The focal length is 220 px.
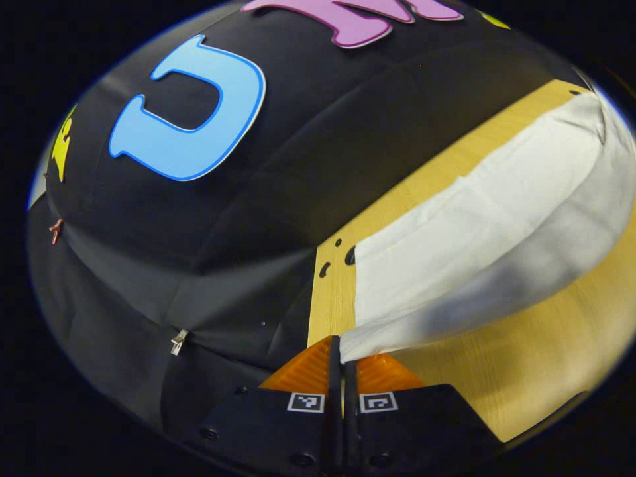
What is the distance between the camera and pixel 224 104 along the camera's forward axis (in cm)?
24.4

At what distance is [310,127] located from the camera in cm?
30.6

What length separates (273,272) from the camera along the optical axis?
596 mm

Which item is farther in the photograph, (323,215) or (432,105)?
(323,215)

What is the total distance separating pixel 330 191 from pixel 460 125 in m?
0.335

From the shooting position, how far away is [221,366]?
18.33 inches

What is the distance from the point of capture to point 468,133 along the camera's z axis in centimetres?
33.0

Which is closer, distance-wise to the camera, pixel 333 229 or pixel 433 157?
pixel 433 157

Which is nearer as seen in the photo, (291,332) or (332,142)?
(332,142)

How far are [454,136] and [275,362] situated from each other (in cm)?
84.4

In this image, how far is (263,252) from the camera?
571mm

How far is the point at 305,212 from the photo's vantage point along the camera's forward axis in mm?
484

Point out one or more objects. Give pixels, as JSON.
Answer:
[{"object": "trousers", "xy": [482, 225]}, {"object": "wooden table", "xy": [555, 371]}, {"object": "counter", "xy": [548, 344]}]

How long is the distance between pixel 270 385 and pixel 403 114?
0.431m

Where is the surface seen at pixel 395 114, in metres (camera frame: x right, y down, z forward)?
(0.128, -0.250, 0.296)

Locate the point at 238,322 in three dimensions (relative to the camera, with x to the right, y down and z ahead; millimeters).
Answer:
(-245, 281, 555)

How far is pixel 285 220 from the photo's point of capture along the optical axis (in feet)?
1.610

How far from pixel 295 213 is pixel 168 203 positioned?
0.301m
